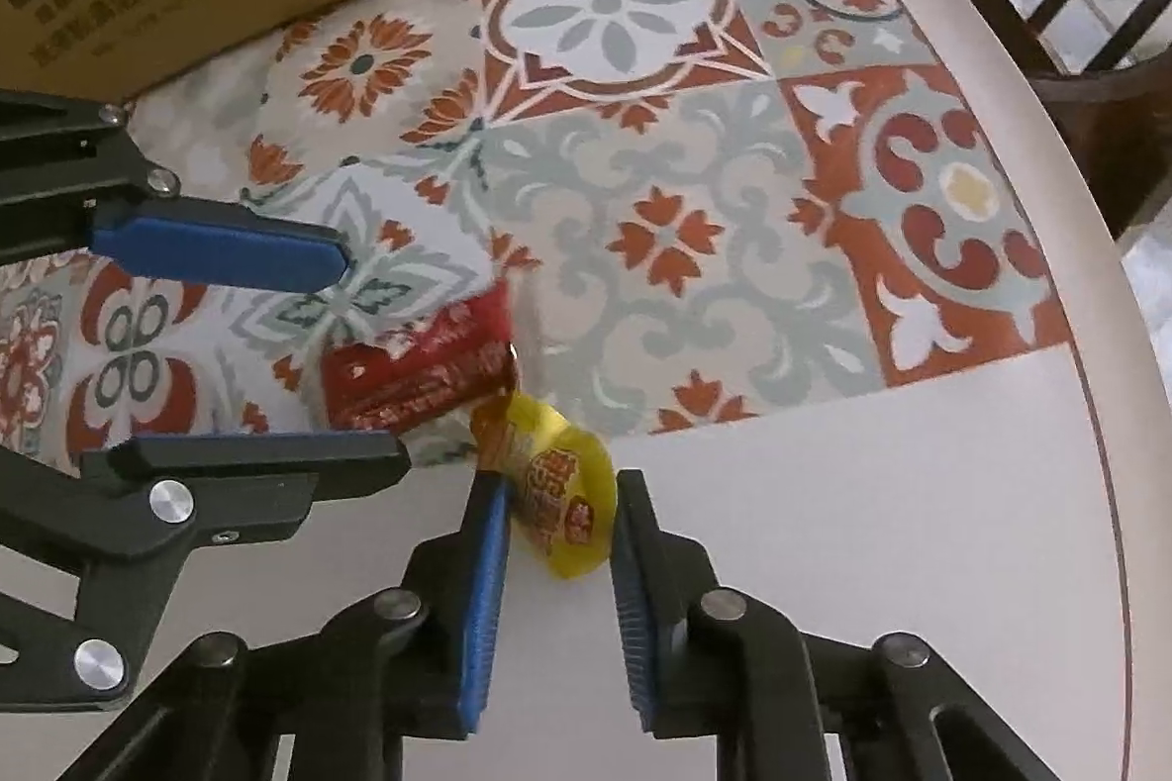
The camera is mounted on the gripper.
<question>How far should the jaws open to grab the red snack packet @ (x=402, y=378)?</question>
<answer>about 2.2 cm</answer>
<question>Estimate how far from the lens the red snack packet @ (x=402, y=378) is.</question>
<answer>about 13.2 cm</answer>
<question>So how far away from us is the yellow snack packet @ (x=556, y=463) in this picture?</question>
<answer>about 11.3 cm</answer>
